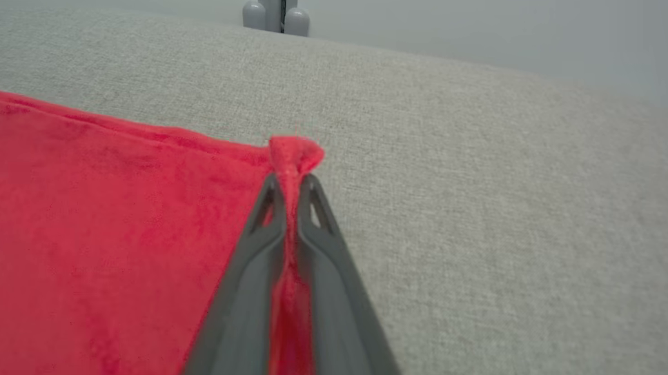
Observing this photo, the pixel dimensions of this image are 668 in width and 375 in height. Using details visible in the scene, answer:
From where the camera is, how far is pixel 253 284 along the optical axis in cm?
6.8

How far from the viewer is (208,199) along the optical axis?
145 millimetres

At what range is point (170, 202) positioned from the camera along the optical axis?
14.2 cm

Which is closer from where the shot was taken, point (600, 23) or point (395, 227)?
point (395, 227)

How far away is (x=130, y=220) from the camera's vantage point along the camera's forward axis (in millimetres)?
135

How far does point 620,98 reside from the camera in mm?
276

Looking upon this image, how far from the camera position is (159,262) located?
0.418 feet

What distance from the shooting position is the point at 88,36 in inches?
8.52

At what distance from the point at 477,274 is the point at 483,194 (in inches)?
1.79

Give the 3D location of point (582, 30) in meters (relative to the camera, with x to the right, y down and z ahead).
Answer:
(0.340, -0.216, 0.475)

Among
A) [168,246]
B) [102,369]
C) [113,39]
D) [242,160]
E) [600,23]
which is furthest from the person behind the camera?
[600,23]

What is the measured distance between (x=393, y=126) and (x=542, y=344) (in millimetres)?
123

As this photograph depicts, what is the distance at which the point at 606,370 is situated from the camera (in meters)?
0.141

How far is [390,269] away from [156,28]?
243 mm

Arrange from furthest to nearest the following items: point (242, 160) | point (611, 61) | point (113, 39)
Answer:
1. point (611, 61)
2. point (113, 39)
3. point (242, 160)

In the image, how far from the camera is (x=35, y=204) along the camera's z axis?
132 mm

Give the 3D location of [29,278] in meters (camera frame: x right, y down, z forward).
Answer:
(-0.116, 0.035, 0.115)

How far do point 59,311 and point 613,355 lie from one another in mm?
213

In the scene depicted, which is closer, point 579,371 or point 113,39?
point 579,371

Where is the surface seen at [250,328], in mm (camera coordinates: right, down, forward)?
(-15, 26, 61)

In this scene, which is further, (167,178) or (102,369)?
(167,178)

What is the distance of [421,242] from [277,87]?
0.127 metres

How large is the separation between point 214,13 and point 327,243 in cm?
56.2
